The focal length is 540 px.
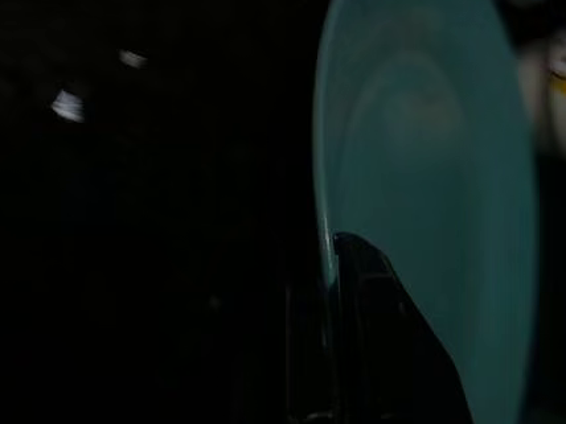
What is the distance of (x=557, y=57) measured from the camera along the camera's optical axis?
0.257m

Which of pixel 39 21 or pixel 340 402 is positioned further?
pixel 39 21

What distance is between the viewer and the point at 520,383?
0.719 feet

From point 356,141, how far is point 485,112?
0.089 meters

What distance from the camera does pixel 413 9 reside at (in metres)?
0.169

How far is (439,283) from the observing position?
20.0cm

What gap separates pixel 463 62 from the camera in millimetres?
200

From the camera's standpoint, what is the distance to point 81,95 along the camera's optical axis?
0.112m

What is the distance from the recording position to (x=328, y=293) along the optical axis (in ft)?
0.294

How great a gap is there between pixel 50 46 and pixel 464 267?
174 mm

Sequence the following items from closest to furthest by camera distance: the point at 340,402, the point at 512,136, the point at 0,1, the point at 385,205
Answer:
1. the point at 340,402
2. the point at 0,1
3. the point at 385,205
4. the point at 512,136

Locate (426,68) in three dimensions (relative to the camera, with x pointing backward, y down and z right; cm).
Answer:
(-18.6, -5.1, 5.1)

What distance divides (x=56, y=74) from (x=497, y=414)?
19.3cm

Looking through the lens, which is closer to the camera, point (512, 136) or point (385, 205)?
point (385, 205)

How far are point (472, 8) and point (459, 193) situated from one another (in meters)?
0.071

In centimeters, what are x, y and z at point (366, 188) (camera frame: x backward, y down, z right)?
(-16.0, -0.7, 2.5)

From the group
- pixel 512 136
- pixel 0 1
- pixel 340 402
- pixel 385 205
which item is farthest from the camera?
pixel 512 136

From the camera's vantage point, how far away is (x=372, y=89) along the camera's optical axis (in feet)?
0.533

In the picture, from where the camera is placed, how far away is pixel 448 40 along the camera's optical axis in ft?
0.623

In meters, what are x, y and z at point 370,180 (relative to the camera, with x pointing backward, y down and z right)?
(-0.162, -0.010, 0.027)

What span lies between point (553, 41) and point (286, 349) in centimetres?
25.5

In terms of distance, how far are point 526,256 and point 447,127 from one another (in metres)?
0.075
